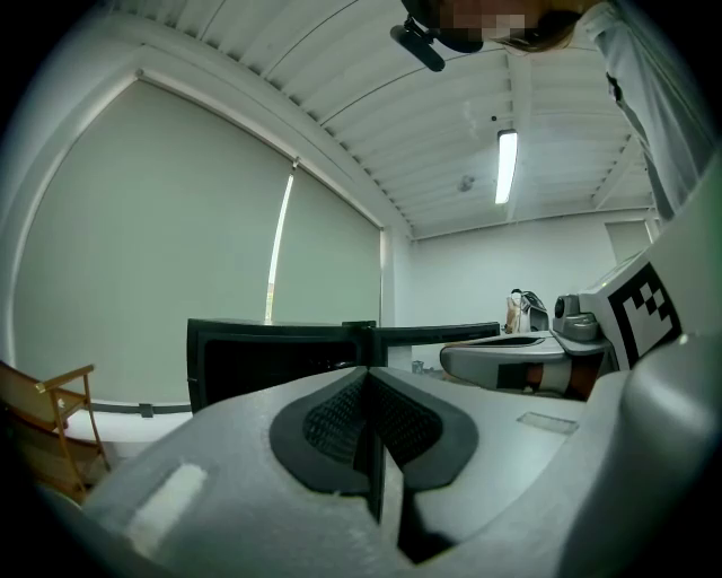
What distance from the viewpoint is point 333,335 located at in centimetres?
35.1

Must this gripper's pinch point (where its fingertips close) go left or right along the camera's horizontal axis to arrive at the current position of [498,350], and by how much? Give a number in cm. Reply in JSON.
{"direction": "right", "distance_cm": 9.3}

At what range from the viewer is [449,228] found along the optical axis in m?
2.95

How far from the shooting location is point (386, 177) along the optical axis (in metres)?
2.03

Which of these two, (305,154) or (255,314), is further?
(305,154)

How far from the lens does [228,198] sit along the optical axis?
91.8cm

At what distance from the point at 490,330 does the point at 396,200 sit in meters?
2.58

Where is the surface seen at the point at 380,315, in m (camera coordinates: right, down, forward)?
(0.273, 0.423, 2.507)

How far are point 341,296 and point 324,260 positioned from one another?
432 millimetres

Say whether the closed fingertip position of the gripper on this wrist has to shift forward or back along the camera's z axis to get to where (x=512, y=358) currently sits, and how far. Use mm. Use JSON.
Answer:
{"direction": "back", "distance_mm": 22}

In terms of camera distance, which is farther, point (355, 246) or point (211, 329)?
point (355, 246)

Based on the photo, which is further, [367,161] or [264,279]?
[367,161]

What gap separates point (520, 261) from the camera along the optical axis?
2307 millimetres

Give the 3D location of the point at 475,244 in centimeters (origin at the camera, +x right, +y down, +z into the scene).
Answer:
(209.9, -79.8, 277.6)

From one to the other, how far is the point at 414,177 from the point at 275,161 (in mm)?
1695

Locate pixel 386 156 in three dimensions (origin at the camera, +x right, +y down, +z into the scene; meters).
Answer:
(0.279, -1.528, 1.688)

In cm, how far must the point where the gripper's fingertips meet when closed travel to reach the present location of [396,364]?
29.8

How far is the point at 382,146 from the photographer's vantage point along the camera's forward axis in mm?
1549

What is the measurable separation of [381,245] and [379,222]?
365 millimetres

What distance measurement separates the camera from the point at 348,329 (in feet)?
1.22

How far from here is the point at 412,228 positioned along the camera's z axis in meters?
3.28

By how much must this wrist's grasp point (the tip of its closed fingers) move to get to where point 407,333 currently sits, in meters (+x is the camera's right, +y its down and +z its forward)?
(0.089, 0.046, 0.241)

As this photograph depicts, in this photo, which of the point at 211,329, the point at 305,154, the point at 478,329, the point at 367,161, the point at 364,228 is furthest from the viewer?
the point at 364,228

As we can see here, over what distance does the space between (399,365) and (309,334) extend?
217mm

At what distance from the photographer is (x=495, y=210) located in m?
2.40

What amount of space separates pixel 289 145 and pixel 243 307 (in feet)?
4.75

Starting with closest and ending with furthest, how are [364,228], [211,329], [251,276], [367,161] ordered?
[211,329], [251,276], [367,161], [364,228]
